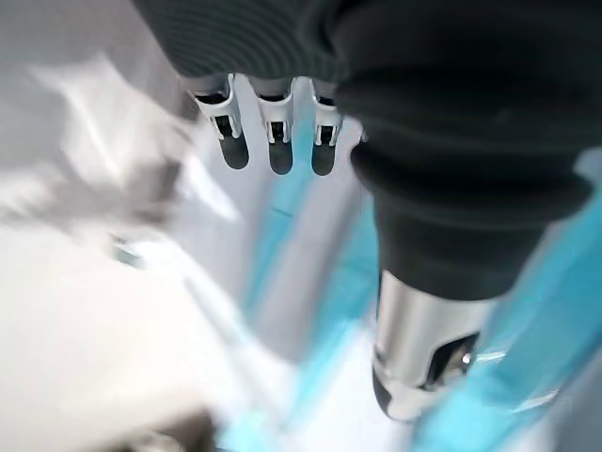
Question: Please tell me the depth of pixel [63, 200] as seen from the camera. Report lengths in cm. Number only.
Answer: 50.6

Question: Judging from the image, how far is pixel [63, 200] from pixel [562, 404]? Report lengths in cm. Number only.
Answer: 66.2

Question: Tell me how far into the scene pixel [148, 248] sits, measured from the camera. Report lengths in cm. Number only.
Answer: 47.9

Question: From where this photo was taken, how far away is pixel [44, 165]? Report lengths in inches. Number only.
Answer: 18.5

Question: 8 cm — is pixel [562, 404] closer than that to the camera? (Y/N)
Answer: N.

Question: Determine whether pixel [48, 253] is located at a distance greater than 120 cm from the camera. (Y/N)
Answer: N.

